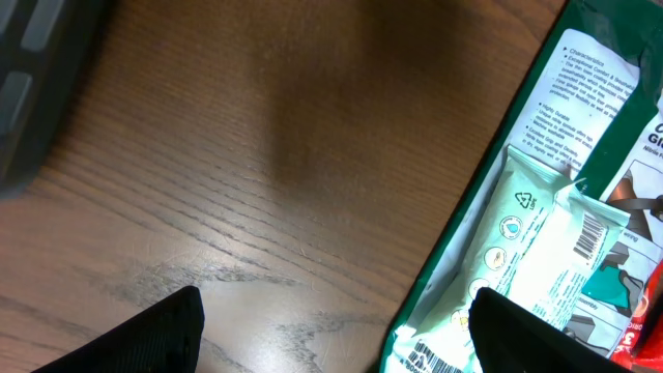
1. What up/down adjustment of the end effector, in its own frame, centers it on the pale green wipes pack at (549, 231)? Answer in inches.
down 1.2 inches
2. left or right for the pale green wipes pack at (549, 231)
right
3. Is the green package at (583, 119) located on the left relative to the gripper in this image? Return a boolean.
false
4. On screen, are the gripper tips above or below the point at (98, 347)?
above
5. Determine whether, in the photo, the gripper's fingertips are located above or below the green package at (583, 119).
below
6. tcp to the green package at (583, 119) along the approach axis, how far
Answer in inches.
4.8 inches
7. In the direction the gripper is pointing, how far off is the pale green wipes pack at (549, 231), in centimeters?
8.4 centimeters
